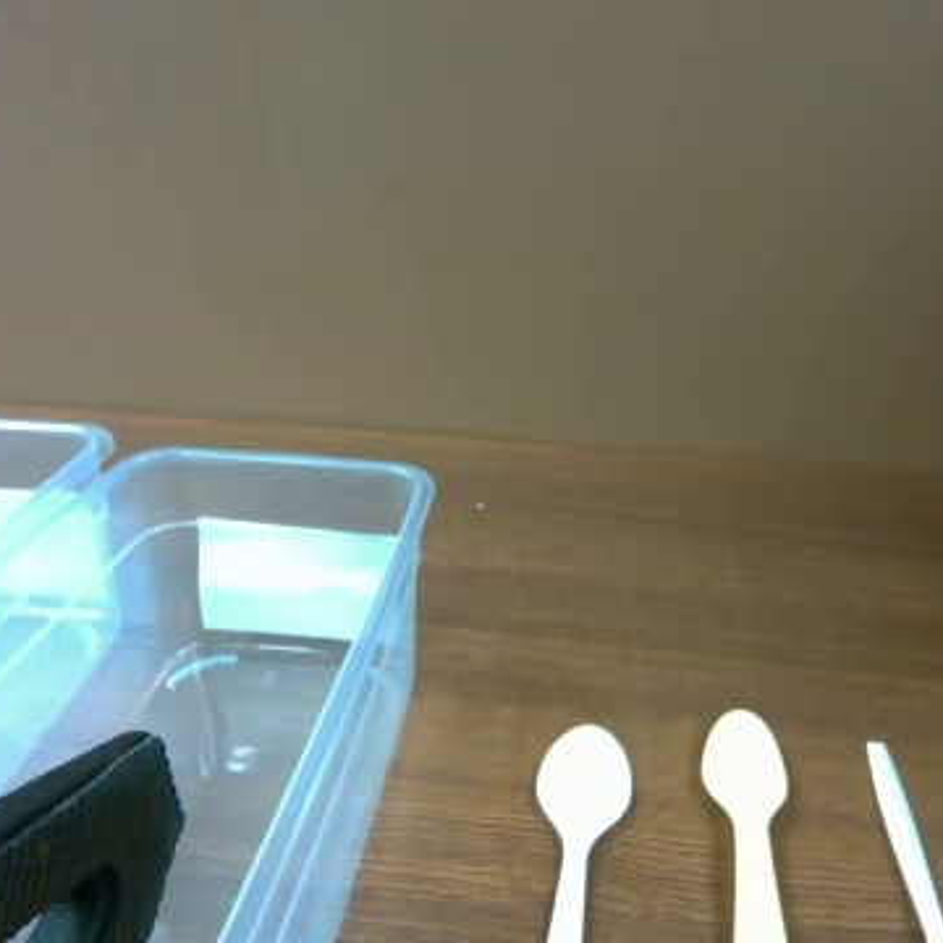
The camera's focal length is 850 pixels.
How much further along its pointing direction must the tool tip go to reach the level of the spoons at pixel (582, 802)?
16.8 cm
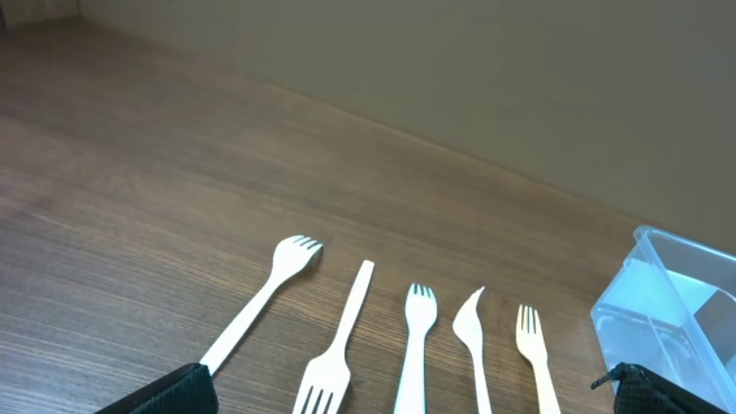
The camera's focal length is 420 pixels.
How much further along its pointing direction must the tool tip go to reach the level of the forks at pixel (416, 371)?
15.2 cm
